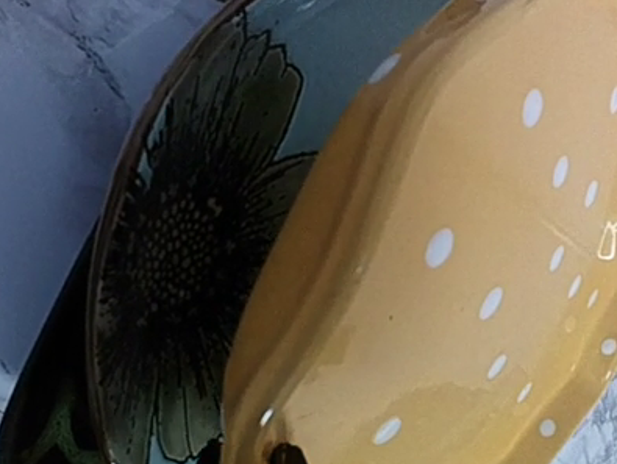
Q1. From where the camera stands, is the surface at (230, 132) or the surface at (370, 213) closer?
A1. the surface at (370, 213)

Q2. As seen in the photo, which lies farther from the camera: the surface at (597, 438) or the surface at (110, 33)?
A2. the surface at (597, 438)

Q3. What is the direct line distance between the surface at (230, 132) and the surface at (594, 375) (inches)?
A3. approx. 7.0 inches

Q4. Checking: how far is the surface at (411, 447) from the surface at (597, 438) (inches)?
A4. approx. 16.6 inches

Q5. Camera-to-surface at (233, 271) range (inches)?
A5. approx. 4.8 inches

